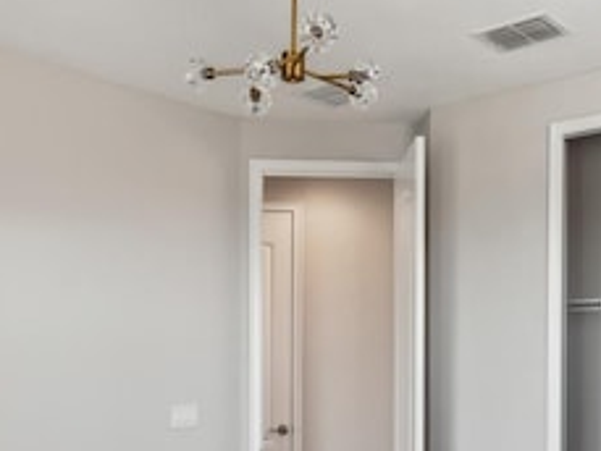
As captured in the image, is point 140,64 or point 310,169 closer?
point 140,64

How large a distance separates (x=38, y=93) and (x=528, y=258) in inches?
88.3

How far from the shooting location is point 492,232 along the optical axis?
3.75 m

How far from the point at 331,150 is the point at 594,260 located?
148 centimetres

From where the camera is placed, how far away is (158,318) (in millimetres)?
3874

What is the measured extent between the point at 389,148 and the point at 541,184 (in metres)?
0.99

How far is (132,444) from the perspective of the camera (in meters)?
3.68

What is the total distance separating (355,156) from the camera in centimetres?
434

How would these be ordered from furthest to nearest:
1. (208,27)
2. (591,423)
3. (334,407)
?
1. (334,407)
2. (591,423)
3. (208,27)

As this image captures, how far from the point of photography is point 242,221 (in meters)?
4.30

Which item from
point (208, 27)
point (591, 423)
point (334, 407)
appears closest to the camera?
point (208, 27)

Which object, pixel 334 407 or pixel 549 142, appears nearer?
pixel 549 142

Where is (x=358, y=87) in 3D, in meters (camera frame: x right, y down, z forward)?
(0.16, -0.35, 2.18)

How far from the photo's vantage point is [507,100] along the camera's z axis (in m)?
3.79

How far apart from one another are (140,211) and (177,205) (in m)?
0.22

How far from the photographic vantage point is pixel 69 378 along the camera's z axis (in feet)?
11.4

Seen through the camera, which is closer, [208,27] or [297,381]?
[208,27]

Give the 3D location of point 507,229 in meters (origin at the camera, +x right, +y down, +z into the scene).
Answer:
(0.96, 0.03, 3.69)

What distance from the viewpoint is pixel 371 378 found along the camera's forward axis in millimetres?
5381

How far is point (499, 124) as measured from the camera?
3.80 meters

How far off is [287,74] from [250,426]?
2.46 meters

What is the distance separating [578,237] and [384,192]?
5.42ft

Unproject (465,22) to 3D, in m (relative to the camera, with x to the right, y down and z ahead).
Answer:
(0.61, -0.73, 3.08)
